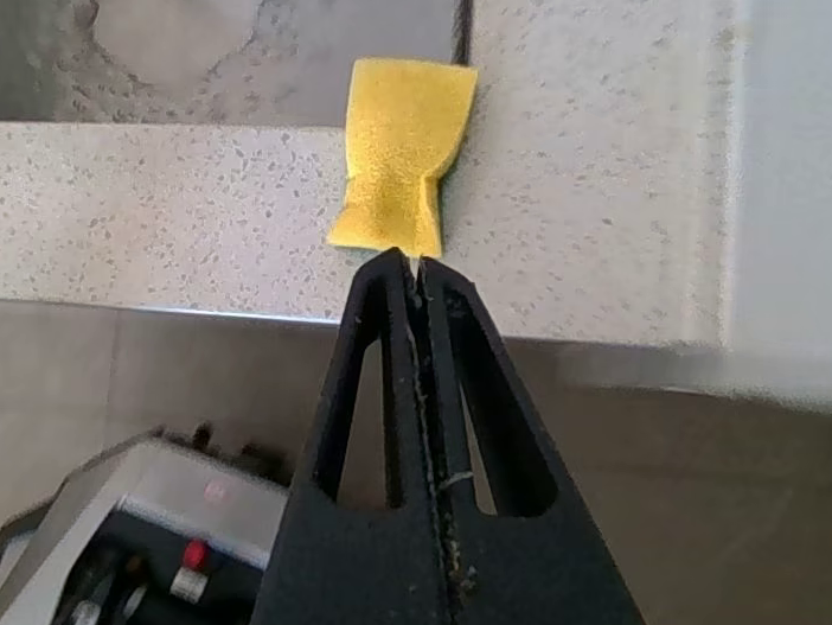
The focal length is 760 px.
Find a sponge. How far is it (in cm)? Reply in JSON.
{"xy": [402, 155], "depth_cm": 38.4}
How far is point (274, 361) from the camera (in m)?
1.38
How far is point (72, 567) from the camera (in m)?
1.15
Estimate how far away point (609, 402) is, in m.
1.23
